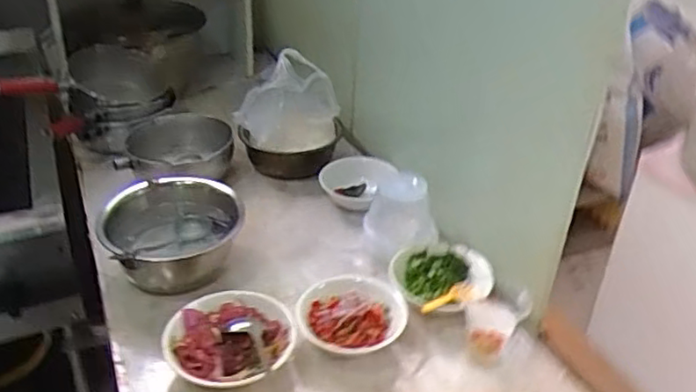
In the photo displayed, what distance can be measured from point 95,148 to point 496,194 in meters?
0.810

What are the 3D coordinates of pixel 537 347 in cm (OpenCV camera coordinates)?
(24.7, 19.8, 86.8)

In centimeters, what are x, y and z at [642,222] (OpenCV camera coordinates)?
(58.5, 5.3, 131.8)

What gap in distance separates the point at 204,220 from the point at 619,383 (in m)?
0.657

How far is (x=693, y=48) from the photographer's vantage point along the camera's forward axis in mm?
1854

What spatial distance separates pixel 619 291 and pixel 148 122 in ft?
3.300

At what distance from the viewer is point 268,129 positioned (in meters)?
1.291

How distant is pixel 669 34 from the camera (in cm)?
182.2

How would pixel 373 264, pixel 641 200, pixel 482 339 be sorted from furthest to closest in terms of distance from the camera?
pixel 641 200 → pixel 373 264 → pixel 482 339

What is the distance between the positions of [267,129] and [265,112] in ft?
0.106

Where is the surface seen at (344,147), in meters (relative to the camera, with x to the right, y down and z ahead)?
(-0.008, -0.098, 1.332)

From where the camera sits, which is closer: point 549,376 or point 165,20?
point 549,376

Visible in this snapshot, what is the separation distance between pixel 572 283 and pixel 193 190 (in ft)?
4.302

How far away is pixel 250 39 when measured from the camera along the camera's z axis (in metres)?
1.931

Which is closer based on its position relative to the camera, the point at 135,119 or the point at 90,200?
the point at 90,200

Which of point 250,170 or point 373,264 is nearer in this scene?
point 373,264

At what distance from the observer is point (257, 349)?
81.8cm

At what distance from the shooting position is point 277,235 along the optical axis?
1.123m

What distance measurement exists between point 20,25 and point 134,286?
4.134ft

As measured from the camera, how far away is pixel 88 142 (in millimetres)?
1365

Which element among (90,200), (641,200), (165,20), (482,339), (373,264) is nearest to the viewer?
(482,339)

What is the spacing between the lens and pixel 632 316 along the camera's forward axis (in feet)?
4.317

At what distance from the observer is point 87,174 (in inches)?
48.73
